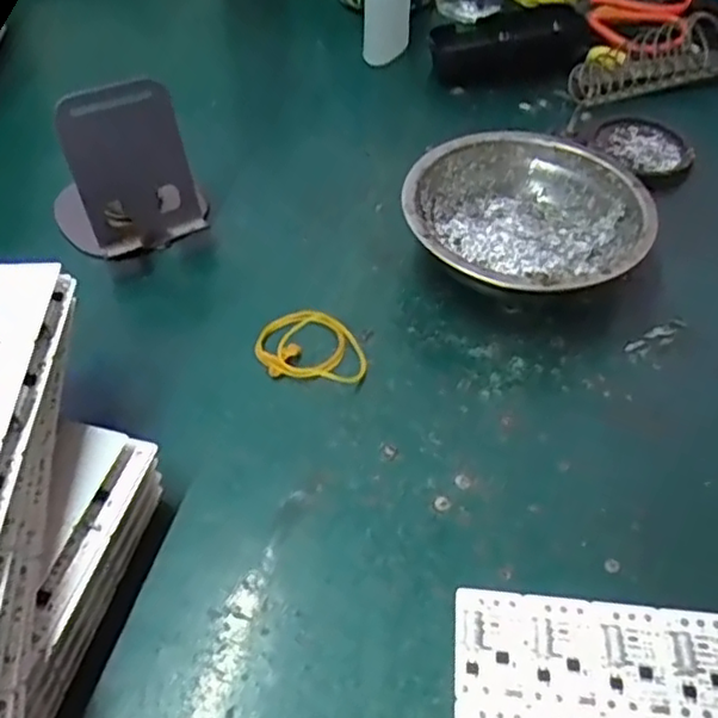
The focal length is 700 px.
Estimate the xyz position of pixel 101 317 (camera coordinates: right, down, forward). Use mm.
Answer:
(-136, -22, 368)

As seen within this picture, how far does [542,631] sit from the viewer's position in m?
0.26

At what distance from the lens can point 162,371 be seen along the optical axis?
349 millimetres

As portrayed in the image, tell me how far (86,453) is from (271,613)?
0.09m

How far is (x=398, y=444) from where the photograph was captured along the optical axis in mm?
317

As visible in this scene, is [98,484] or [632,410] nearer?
[98,484]

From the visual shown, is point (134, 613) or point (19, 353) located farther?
point (134, 613)

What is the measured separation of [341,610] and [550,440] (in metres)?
0.12

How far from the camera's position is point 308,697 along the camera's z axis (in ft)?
0.81

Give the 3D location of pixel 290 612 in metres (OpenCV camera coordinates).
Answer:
(-0.026, 0.096, 0.265)

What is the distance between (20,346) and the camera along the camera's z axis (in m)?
0.24

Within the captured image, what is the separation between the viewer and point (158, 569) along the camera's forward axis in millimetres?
278

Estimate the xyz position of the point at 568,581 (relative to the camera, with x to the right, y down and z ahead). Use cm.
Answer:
(8.3, 8.8, 27.6)

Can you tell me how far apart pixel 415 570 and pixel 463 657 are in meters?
0.04

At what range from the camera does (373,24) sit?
50.3 centimetres

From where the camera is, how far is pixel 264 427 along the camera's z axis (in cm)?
31.8

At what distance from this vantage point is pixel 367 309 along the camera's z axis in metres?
0.37

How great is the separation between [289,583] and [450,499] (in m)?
0.08

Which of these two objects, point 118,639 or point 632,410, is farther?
point 632,410

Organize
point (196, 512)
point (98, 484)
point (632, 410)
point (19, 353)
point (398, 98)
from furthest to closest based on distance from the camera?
point (398, 98)
point (632, 410)
point (196, 512)
point (98, 484)
point (19, 353)

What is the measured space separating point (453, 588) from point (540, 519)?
4.9cm

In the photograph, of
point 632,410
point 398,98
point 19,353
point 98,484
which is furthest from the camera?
point 398,98

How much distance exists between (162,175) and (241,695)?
0.867 ft
